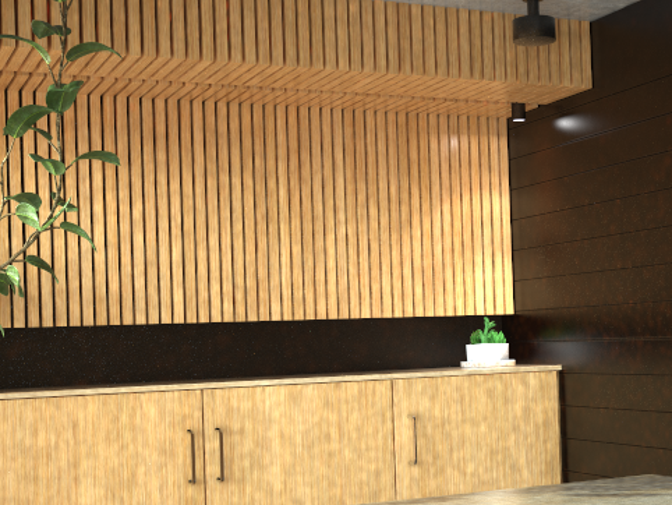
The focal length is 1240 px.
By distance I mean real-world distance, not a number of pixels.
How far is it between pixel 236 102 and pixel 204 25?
123 cm

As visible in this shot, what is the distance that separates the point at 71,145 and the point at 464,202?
271 cm

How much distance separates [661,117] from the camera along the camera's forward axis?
23.7 ft

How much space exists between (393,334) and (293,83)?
6.74 feet

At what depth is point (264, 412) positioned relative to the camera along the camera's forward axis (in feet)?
24.6

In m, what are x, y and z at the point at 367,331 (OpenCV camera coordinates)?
(0.22, 0.55, 8.65)

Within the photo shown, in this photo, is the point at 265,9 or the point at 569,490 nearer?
the point at 569,490

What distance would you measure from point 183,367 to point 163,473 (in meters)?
1.06

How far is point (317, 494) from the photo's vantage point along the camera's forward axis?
7.58 metres

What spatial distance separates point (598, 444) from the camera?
25.7ft

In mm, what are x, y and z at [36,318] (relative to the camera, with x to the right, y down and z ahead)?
(-1788, 404, 7671)

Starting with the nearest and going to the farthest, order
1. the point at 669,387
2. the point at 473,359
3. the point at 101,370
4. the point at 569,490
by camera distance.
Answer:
the point at 569,490 < the point at 669,387 < the point at 101,370 < the point at 473,359

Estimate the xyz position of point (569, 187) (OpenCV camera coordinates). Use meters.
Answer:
(1.56, -0.43, 8.17)

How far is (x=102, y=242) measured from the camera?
25.7ft

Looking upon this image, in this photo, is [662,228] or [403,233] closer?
[662,228]

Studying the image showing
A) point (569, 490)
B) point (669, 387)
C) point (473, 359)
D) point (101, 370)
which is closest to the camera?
point (569, 490)

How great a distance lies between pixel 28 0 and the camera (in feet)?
21.9

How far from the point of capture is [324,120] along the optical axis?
8.45m

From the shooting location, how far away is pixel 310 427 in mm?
7595

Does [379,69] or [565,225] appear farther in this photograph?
[565,225]

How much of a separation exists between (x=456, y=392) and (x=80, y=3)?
10.8ft

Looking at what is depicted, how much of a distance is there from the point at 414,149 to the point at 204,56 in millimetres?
2141

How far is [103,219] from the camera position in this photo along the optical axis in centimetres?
806
